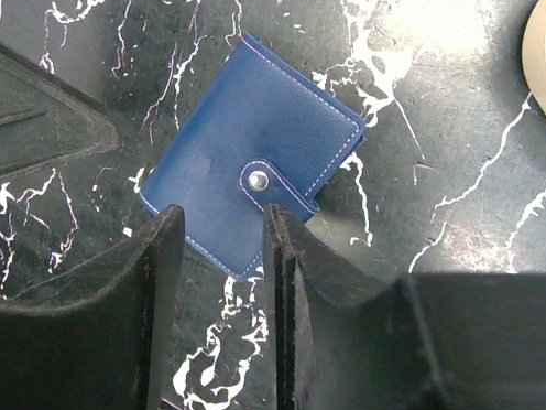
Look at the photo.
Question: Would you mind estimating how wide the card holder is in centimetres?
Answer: 7.9 cm

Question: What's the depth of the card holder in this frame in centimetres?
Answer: 20.5 cm

